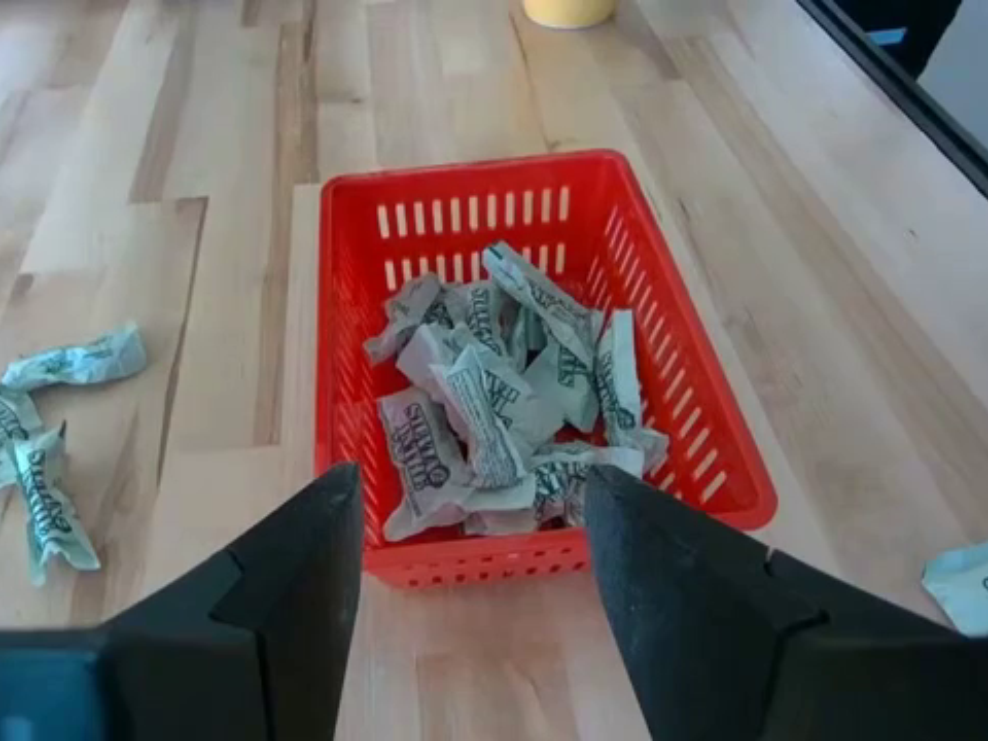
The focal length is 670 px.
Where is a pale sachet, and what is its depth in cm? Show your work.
Position in the image: (101, 361)
Endpoints: (9, 388), (142, 345)
Size in the image = √((142 − 9)² + (388 − 345)²) = 140 px
True size ≈ 5.3 cm
Depth = focal length × true size ÷ size in the image = 670 × 5.3 ÷ 140 = 25.4 cm
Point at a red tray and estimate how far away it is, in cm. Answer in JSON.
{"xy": [412, 219], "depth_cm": 26.0}
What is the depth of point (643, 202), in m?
0.23
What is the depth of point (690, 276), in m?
0.29
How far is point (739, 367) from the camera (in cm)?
25.7
